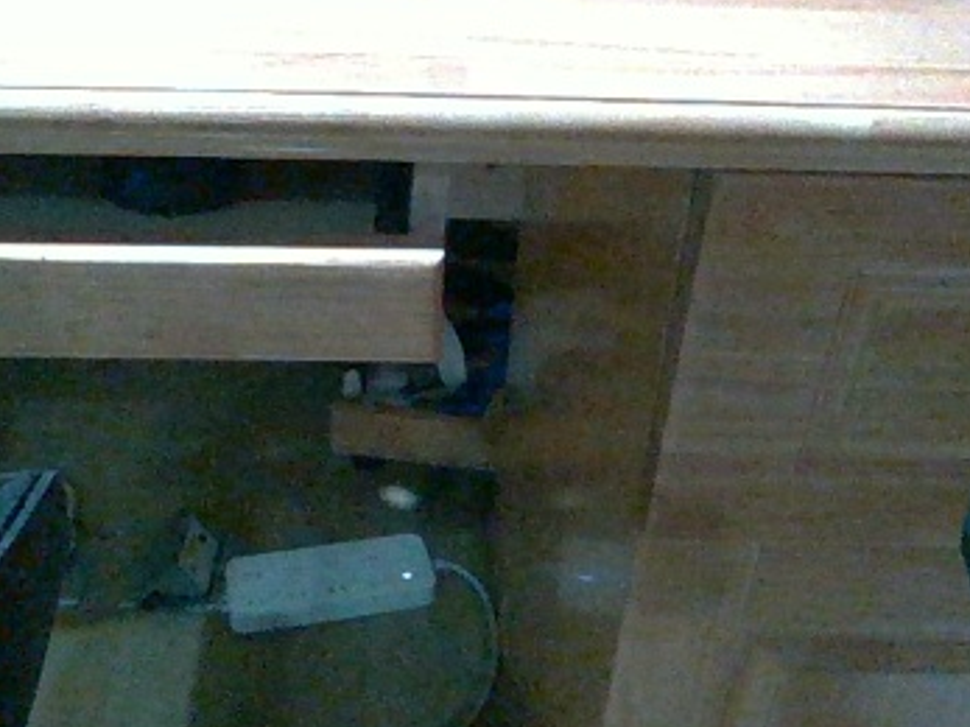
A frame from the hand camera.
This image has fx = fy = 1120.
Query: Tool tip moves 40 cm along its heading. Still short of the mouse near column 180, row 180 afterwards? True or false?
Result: False.
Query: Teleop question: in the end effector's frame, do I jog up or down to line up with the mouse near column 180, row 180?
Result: Down.
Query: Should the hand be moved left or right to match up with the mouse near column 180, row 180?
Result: Left.
